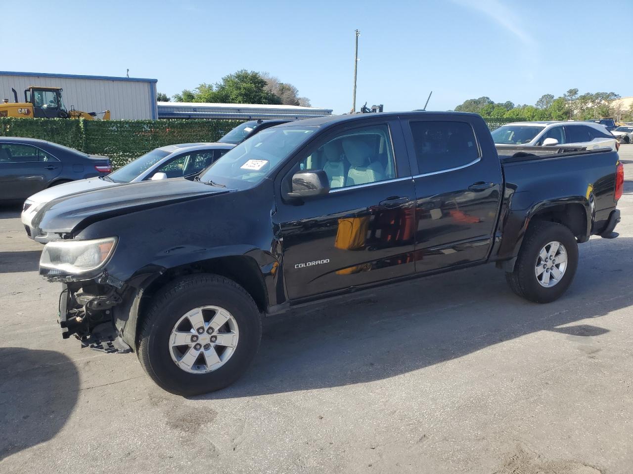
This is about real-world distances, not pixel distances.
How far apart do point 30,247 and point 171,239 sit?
550cm

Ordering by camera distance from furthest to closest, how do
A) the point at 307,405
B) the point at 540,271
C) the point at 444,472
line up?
the point at 540,271, the point at 307,405, the point at 444,472

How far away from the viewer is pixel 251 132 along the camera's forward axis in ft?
36.3

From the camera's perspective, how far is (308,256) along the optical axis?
399cm

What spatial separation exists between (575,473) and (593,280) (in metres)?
4.01

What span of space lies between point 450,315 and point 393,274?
106cm

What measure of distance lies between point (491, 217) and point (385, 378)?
6.32ft

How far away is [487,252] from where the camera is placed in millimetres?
4996

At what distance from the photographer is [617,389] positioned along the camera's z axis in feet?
12.1

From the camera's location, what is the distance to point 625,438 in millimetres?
3113

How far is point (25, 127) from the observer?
15.9 metres

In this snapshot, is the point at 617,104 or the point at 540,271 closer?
the point at 540,271

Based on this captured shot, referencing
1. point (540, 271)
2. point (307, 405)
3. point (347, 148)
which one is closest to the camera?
point (307, 405)

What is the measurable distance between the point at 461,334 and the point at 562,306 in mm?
1394

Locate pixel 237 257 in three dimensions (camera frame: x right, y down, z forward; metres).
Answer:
(-0.56, 0.14, 3.76)

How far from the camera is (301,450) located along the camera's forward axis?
9.98 feet

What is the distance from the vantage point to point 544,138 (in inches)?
484

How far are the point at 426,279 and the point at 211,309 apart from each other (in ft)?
6.85

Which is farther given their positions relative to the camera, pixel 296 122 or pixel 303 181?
pixel 296 122

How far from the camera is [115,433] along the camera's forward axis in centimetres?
322

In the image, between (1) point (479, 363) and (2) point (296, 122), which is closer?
(1) point (479, 363)

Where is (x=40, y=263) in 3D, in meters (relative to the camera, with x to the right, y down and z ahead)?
(-1.84, 0.18, 3.56)

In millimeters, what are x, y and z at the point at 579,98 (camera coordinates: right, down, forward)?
(29582, -15612, 60094)
